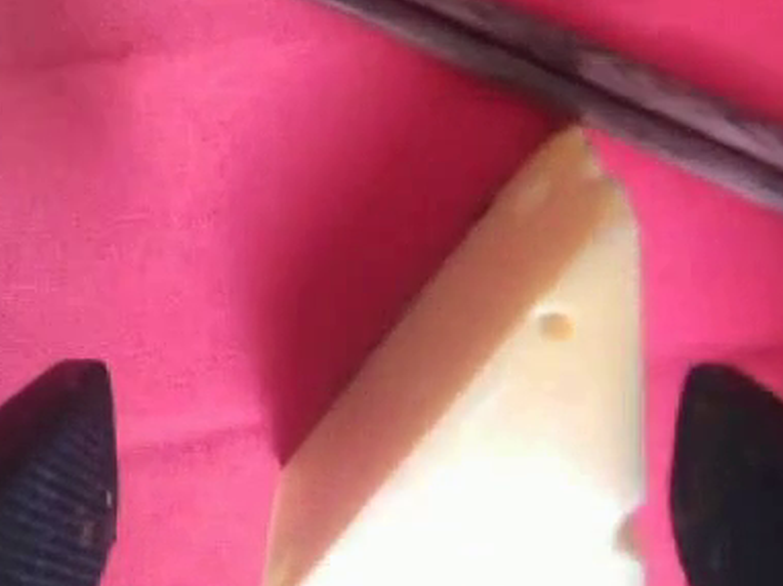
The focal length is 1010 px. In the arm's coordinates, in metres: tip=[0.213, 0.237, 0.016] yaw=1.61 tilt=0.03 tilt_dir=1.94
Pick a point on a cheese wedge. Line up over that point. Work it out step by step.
Cheese wedge: at (499, 464)
Where the gripper would land: (405, 437)
Gap right in the image ≈ 0.010 m
Gap up in the image ≈ 0.000 m
Image right, in the arm's axes = (cos(yaw), sin(yaw)) = (cos(1.61), sin(1.61)) = (-0.039, 0.999)
Image up, in the arm's axes = (-sin(yaw), cos(yaw)) = (-0.999, -0.039)
Move = gap right · image right + gap up · image up = 0.010 · (-0.039, 0.999) + 0.000 · (-0.999, -0.039) = (0.000, 0.010) m
Goal = tip + move = (0.213, 0.237) + (0.000, 0.010) = (0.213, 0.247) m
Distance to move = √(0.000² + 0.010²) = 0.010 m
Lined up to begin with (within 0.02 m)? 0.010 < 0.02, so yes
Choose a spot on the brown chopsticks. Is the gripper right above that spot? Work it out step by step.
Brown chopsticks: at (560, 70)
Where the gripper would land: (405, 437)
Gap right in the image ≈ 0.021 m
Gap up in the image ≈ 0.037 m
Image right, in the arm's axes = (cos(yaw), sin(yaw)) = (cos(1.61), sin(1.61)) = (-0.039, 0.999)
Image up, in the arm's axes = (-sin(yaw), cos(yaw)) = (-0.999, -0.039)
Move = gap right · image right + gap up · image up = 0.021 · (-0.039, 0.999) + 0.037 · (-0.999, -0.039) = (-0.038, 0.020) m
Goal = tip + move = (0.213, 0.237) + (-0.038, 0.020) = (0.175, 0.257) m
Distance to move = √((-0.038)² + 0.020²) = 0.043 m
Lined up (within 0.02 m)? 0.043 ≥ 0.02, so no
